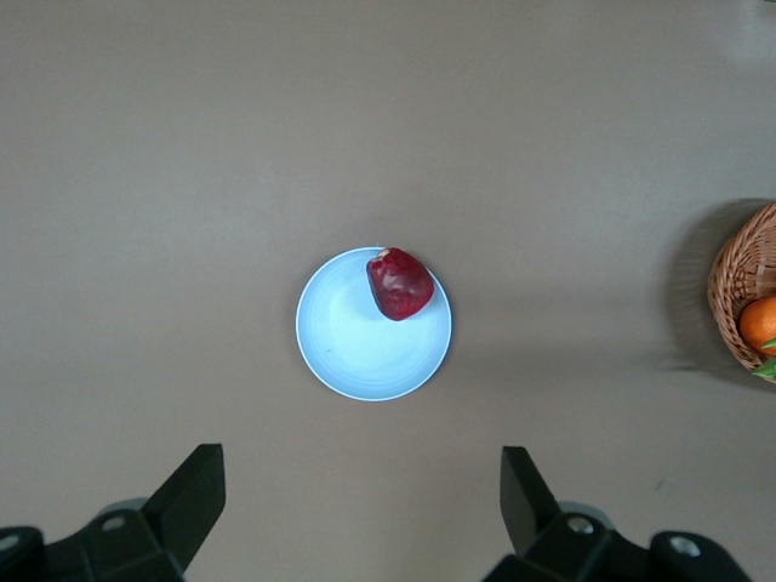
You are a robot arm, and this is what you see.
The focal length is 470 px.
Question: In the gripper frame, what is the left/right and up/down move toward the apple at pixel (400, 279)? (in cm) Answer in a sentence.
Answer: Move the gripper 2.0 centimetres to the right and 4.9 centimetres up.

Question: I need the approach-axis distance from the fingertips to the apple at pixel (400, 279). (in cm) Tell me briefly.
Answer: Around 37.5 centimetres to go.

